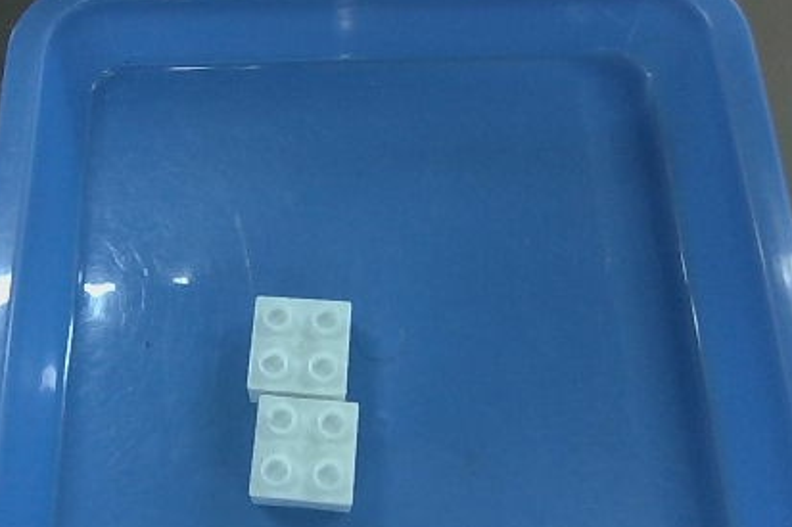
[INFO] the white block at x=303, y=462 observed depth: 27.5 cm
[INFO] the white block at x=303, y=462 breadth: 3.1 cm
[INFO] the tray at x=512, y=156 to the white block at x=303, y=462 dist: 14.2 cm
